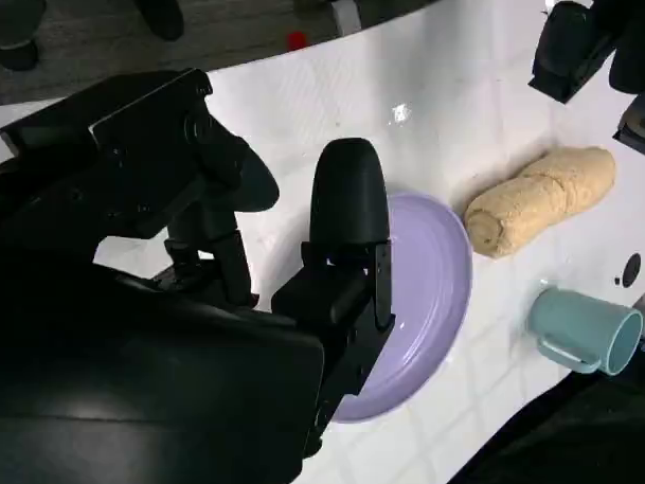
depth of pixel column 386, row 94
(in centimetres) -> In camera coordinates, pixel column 386, row 94 has a depth of 32.6 centimeters.
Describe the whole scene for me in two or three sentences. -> Black robot gripper parts fill much of the left side, reaching over a white surface with a round purple dish on it. To the right are a rolled tan cloth and a blue-green mug lying on its side. More black mechanical parts show at the upper right, and a dark area lies beyond the surface at the top.
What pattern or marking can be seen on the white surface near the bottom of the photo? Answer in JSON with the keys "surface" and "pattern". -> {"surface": "white tabletop", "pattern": "faint grid of lines, like tiles"}
How far into the scene is pixel column 601, row 465, counting from the camera in centimetres? -> The distance from the camera to pixel column 601, row 465 is 74.8 centimeters.
Quick one: the plate at pixel column 428, row 288 or pixel column 309, row 34, which is farther out from the camera? -> Out of pixel column 309, row 34 and the plate at pixel column 428, row 288, the one further from the camera is pixel column 309, row 34.
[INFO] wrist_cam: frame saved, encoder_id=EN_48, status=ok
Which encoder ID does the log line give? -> EN_48
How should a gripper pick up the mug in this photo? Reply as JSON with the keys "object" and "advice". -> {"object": "mug", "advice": "It is lying on its side, so grip it gently around the body or by the handle, and keep it from rolling."}
